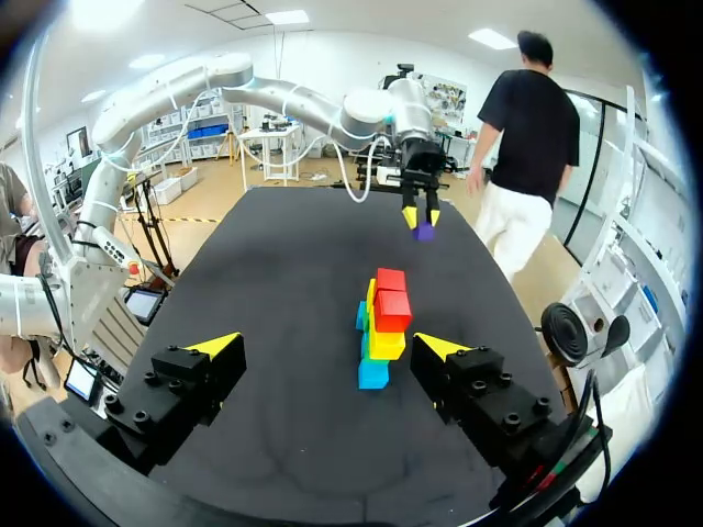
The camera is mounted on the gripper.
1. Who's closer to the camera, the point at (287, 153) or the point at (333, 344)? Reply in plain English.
The point at (287, 153) and the point at (333, 344) differ in depth, and the closer of them is the point at (333, 344).
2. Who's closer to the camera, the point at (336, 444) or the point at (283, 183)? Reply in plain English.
The point at (336, 444) and the point at (283, 183) differ in depth, and the closer of them is the point at (336, 444).
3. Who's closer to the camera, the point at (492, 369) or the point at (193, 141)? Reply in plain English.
The point at (492, 369) and the point at (193, 141) differ in depth, and the closer of them is the point at (492, 369).
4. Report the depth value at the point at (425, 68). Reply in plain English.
In camera coordinates, the point at (425, 68) has a depth of 3.06m.
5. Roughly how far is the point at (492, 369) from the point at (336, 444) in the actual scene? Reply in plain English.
The distance from the point at (492, 369) to the point at (336, 444) is 0.21m.
